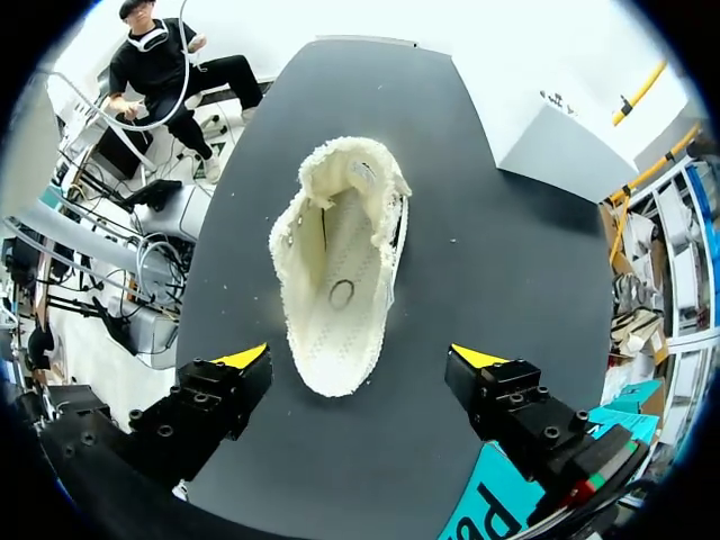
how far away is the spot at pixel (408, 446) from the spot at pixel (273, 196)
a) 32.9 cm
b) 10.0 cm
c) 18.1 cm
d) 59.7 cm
a)
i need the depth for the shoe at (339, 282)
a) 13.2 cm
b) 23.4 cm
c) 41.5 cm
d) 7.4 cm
b)
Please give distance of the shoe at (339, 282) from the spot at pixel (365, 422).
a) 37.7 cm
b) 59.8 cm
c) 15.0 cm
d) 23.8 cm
c)
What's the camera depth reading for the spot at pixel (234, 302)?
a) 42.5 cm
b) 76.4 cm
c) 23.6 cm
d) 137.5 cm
c)
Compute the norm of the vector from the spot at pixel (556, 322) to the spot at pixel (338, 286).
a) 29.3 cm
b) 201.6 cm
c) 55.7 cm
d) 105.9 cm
a)
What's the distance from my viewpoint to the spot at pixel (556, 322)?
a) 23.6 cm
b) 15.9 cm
a)
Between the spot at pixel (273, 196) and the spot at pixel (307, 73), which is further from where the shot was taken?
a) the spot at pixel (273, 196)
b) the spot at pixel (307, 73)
b)
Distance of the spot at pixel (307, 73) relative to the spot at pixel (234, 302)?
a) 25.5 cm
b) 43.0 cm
b)
